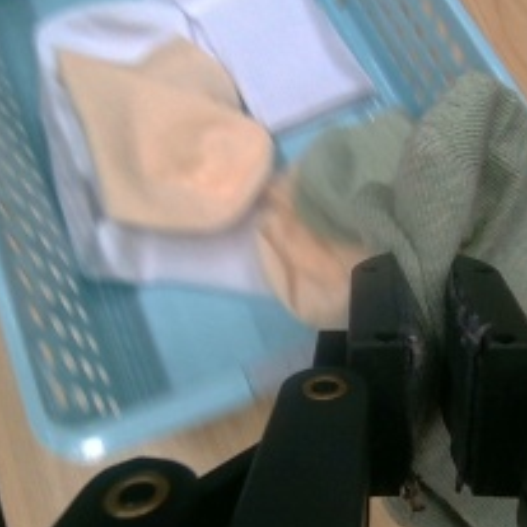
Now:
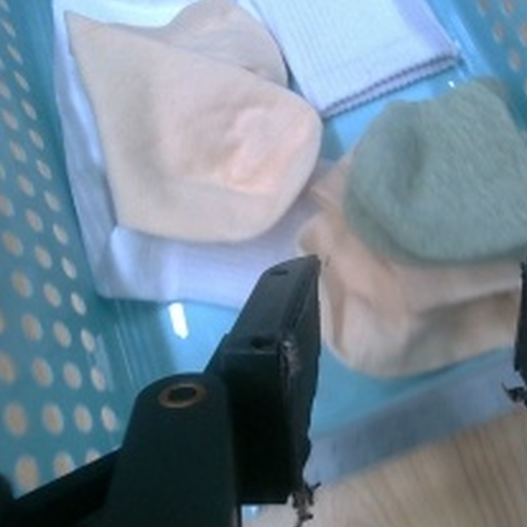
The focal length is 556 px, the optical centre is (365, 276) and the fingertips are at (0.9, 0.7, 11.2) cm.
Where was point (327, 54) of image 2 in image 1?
[272, 87]
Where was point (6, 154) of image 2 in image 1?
[12, 159]
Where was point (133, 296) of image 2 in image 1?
[118, 278]
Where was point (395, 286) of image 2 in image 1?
[336, 264]
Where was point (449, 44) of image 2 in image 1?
[367, 81]
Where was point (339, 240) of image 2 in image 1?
[290, 231]
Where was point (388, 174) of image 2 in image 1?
[329, 176]
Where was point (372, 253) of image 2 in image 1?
[317, 240]
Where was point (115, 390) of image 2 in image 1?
[104, 356]
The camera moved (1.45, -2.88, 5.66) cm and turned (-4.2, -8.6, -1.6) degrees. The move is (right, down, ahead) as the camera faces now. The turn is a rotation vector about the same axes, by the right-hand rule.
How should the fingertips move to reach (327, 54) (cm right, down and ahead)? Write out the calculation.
Match in image 1: (272, 87)
Lens distortion: small
Without the rotation = (272, 87) rotated by (4.2, 8.6, 1.6) degrees = (361, 42)
Shift in x = 361 - 327 = 34 px
Pixels from centre = 361 - 365 = -4 px
Depth = (focal length * move right - pixels from centre * move ahead) / shift = (556 * 1.45 - (-4) * 5.66) / 34 = (806.2 - (-22.64)) / 34 = 828.84 / 34 = 24.4 cm
Right of the camera = (x - centre x) * depth / focal length = (327 - 365) * 24.4 / 556 = -1.7 cm
Down from the camera = (y - centre y) * depth / focal length = (54 - 276) * 24.4 / 556 = -9.7 cm
From the fingertips = (right, down, depth) - fingertips = (-1.7, -9.7, 24.4) - (0.9, 0.7, 11.2) = (-2.6, -10.4, 13.2) cm
Would closing now pinch that exact spot? no
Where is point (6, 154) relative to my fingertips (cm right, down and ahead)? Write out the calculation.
Match in image 1: (12, 159)
Lens distortion: small
Without the rotation = (12, 159) rotated by (4.2, 8.6, 1.6) degrees = (118, 118)
Shift in x = 118 - 6 = 112 px
Pixels from centre = 118 - 365 = -247 px
Depth = (focal length * move right - pixels from centre * move ahead) / shift = (556 * 1.45 - (-247) * 5.66) / 112 = (806.2 - (-1398.02)) / 112 = 2204.22 / 112 = 19.7 cm
Right of the camera: about -12.9 cm
Down from the camera: about -4.4 cm
From the fingertips = (right, down, depth) - fingertips = (-12.9, -4.4, 19.7) - (0.9, 0.7, 11.2) = (-13.8, -5.1, 8.5) cm
Would closing now pinch that exact spot? no
